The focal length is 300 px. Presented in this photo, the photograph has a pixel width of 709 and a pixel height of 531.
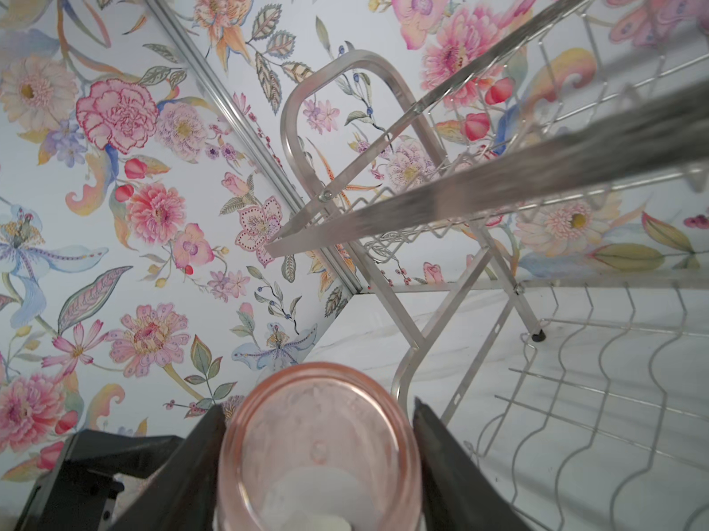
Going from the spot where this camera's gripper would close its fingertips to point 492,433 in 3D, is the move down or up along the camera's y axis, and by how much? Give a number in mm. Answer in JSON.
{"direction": "down", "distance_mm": 135}

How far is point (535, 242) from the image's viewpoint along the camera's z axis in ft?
1.73

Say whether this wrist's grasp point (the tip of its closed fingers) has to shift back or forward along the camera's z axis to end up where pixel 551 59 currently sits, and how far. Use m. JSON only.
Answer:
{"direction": "forward", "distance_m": 0.283}

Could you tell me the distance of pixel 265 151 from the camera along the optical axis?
76.2cm

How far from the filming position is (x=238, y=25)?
1.881 feet

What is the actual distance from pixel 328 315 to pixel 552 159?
2.728ft

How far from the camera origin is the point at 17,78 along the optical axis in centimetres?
47.6

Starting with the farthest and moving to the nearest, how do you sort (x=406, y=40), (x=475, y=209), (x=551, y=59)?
(x=406, y=40)
(x=551, y=59)
(x=475, y=209)

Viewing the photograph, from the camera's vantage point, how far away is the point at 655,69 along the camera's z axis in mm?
346

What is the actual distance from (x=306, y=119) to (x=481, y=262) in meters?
0.47

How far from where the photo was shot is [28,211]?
1.573 feet

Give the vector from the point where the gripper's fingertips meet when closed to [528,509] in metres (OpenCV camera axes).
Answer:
(0.171, 0.164, 0.215)

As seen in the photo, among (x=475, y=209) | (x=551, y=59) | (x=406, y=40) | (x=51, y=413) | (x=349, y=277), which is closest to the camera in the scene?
(x=475, y=209)

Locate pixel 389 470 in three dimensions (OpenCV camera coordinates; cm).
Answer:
(0.8, 5.0, 8.2)

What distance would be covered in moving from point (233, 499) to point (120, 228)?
696 mm

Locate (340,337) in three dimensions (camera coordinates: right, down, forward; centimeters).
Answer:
(-3.9, 16.2, 73.2)

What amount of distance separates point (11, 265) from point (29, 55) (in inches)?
15.48

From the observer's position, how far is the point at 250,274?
0.74 m

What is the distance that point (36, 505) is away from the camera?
177 millimetres

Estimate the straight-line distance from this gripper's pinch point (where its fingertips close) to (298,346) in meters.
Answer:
0.74

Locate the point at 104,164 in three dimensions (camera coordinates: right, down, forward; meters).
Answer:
(-0.531, -0.201, 0.558)

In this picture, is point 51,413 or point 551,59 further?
point 51,413

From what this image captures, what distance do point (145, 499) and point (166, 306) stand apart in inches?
26.56

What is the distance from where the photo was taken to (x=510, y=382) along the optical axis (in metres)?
0.41

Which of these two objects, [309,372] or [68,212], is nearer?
[309,372]

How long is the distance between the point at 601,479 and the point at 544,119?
0.38 m
